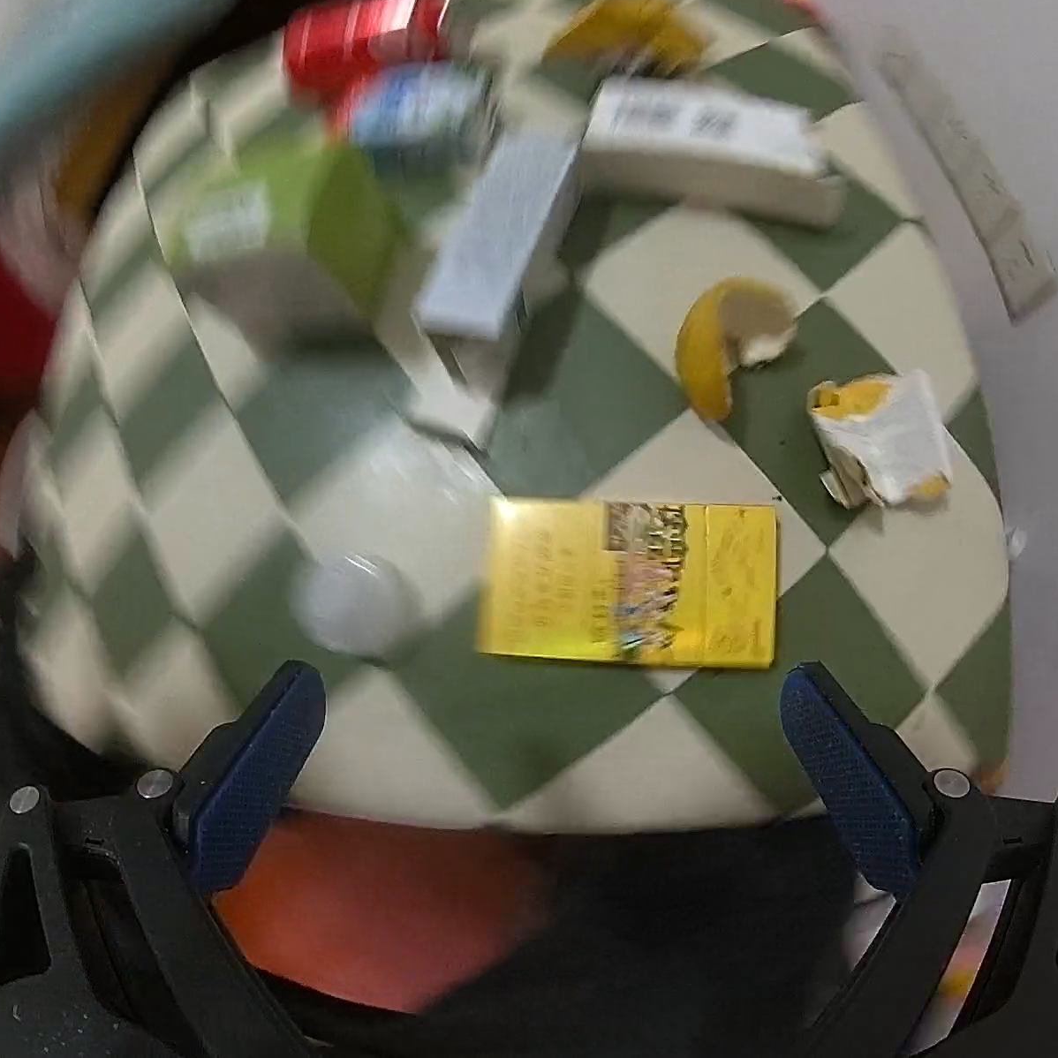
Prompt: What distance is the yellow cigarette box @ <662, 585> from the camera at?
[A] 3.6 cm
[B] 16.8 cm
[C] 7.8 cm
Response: [B] 16.8 cm

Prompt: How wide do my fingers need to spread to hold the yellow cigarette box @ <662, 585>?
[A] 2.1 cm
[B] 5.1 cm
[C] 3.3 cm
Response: [B] 5.1 cm

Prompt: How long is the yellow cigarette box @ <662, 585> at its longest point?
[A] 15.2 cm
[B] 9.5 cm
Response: [B] 9.5 cm

